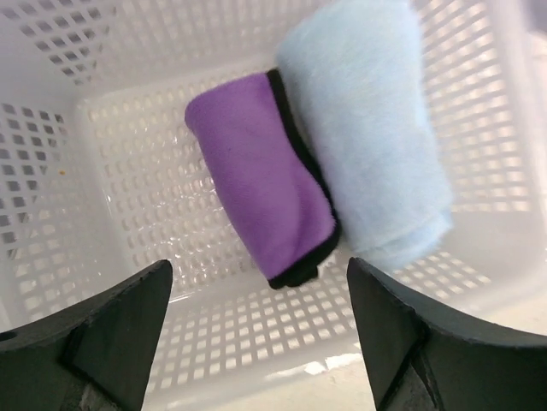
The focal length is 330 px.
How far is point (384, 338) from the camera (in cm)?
10.3
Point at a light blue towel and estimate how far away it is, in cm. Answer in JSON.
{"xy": [367, 137], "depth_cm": 23.9}
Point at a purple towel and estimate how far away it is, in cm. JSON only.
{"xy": [256, 184], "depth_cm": 24.2}
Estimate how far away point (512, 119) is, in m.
0.217
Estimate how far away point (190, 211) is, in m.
0.286
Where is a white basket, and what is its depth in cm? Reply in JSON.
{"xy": [51, 170], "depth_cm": 23.4}
